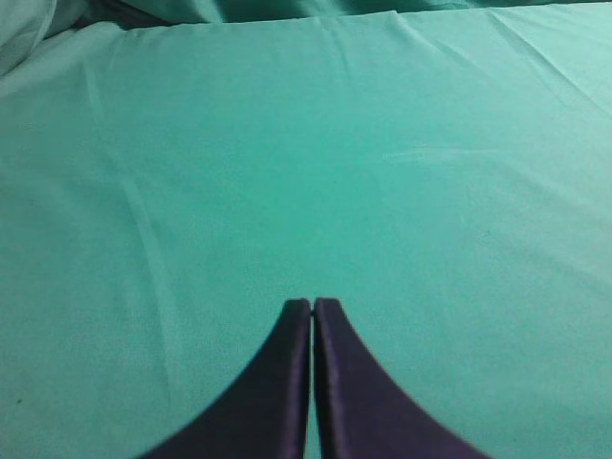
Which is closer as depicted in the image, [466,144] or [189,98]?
[466,144]

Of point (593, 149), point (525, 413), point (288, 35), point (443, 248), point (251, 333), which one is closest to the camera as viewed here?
point (525, 413)

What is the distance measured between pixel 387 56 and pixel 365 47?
0.101 feet

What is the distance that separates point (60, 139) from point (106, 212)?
0.356 ft

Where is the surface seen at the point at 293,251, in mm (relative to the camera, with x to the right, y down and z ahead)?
(-9, 25, 314)

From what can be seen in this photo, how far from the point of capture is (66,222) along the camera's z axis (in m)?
0.341

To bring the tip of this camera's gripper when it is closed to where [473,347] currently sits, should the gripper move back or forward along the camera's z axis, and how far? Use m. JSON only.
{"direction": "forward", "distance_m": 0.140}

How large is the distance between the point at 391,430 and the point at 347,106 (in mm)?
395

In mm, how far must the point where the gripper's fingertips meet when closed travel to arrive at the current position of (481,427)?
154

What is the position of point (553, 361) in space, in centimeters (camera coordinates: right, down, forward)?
(13.2, 7.9, 25.4)

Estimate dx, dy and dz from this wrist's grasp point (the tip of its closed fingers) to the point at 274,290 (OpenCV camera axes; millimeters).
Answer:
(-22, 16, 171)

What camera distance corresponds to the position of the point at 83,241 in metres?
0.328

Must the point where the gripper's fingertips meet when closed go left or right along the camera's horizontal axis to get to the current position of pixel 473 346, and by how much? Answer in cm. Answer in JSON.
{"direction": "right", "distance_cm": 9.0}

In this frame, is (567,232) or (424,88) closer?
(567,232)

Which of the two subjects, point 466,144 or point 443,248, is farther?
point 466,144

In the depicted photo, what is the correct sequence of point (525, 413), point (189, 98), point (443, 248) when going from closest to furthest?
1. point (525, 413)
2. point (443, 248)
3. point (189, 98)

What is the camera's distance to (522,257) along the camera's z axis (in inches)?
12.06

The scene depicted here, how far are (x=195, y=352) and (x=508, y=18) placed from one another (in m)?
0.530

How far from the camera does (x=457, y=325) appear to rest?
10.66 inches

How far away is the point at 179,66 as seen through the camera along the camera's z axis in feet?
1.633

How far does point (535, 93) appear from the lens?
452 mm

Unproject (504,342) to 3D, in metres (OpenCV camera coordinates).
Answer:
(0.110, 0.071, 0.263)

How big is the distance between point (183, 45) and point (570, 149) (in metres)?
0.405

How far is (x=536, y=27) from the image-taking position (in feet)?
1.816

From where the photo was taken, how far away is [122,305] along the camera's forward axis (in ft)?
0.949

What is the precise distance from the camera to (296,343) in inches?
3.65

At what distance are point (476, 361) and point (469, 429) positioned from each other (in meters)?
0.038
